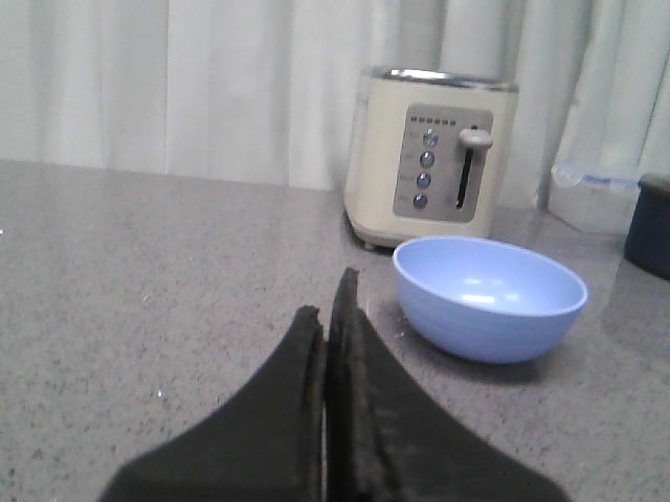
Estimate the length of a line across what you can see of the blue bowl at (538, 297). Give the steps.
Real size ≈ 11.2 cm
Edges: (396, 281), (574, 320)
Size in pixels = sqrt((574 - 396)^2 + (320 - 281)^2) = 182 px
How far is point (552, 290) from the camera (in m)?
0.38
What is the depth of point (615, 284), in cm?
51.7
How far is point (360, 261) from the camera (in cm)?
50.9
